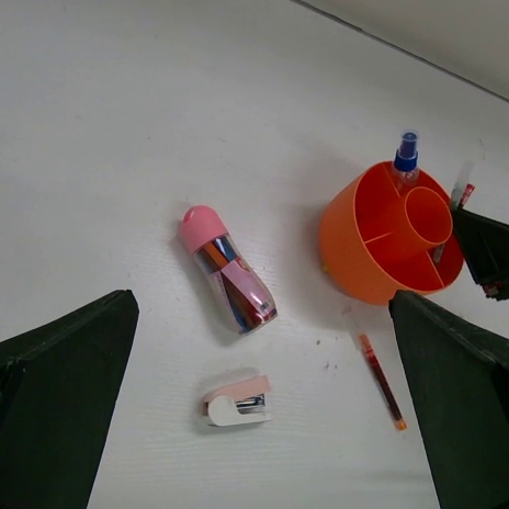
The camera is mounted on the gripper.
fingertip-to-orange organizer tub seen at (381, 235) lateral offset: Right: 10.9 cm.
